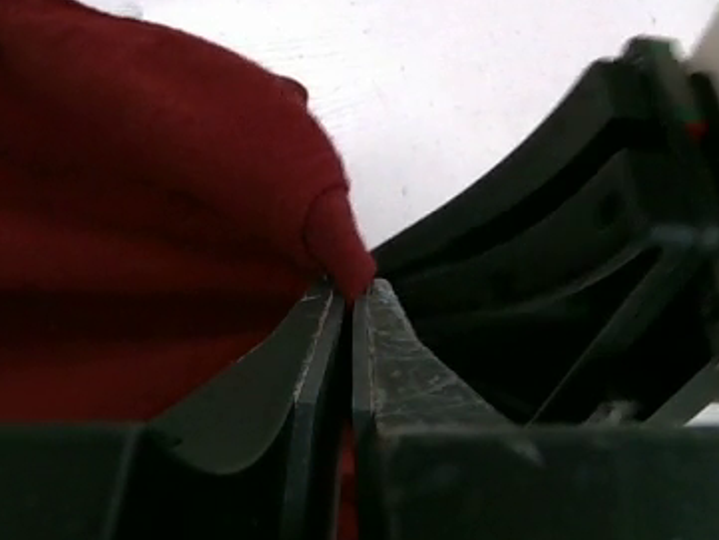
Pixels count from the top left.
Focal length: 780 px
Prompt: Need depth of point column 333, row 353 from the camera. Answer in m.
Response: 0.113 m, roughly.

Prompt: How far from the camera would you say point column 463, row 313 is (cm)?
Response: Approximately 18.7 cm.

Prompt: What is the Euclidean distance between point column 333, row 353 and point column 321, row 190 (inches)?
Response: It comes to 1.8 in.

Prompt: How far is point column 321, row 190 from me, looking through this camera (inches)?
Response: The depth is 5.9 in.

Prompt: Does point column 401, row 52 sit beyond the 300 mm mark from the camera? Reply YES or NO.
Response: YES

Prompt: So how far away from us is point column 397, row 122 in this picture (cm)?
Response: About 41.3 cm from the camera.

